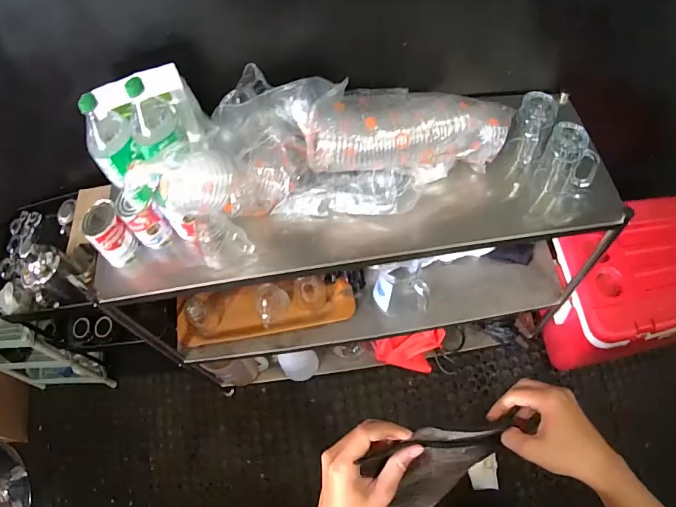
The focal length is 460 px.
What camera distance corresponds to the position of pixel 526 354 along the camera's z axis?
1.317 m

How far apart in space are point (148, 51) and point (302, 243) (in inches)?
18.59

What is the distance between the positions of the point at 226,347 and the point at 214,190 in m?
0.558

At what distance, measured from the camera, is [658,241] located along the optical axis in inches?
41.38

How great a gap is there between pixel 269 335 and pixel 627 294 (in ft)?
3.003

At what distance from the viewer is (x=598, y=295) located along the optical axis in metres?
0.992

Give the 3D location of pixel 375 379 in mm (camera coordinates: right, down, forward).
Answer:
(108, 382, 1341)

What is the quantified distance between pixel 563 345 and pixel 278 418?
0.890m

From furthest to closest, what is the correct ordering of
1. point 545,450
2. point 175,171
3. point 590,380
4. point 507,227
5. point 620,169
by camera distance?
point 590,380 > point 620,169 > point 507,227 > point 175,171 > point 545,450

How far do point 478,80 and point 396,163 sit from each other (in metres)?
0.324

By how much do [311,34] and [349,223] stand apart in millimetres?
341

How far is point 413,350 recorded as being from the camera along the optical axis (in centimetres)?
115.3

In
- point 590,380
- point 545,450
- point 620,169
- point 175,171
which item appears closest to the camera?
point 545,450

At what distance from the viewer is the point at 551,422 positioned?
342 mm

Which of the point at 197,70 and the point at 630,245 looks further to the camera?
the point at 630,245

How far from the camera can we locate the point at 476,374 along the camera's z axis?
4.358ft

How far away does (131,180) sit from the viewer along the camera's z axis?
2.127ft

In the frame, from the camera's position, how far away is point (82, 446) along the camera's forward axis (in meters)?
1.333

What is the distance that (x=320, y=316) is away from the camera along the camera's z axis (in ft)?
3.532

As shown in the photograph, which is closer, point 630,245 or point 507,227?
point 507,227

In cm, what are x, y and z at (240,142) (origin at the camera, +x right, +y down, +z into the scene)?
(-17.7, -19.6, 78.3)

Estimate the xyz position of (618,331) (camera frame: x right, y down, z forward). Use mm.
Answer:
(679, 188, 947)

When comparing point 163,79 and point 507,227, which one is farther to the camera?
point 507,227
